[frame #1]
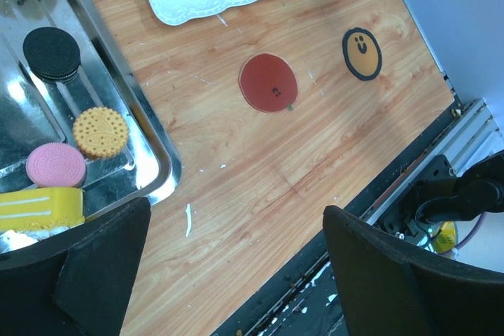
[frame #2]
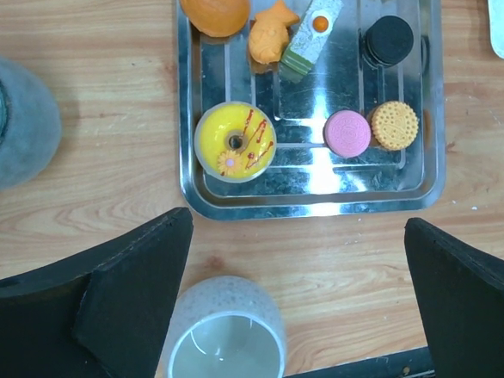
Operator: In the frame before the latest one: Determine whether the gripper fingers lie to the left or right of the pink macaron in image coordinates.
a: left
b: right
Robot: b
